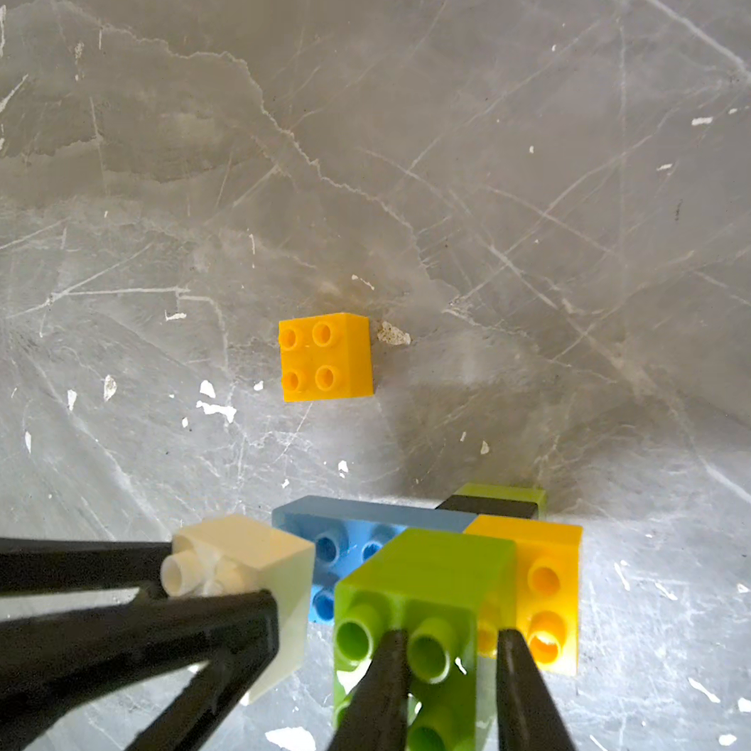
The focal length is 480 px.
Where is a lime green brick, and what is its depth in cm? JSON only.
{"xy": [436, 586], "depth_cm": 9.2}
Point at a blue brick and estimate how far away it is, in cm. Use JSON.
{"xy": [351, 527], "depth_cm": 13.6}
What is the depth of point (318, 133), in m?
0.19
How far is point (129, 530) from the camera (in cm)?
23.4
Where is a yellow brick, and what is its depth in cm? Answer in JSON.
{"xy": [327, 343], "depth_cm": 17.3}
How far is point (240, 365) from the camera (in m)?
0.21
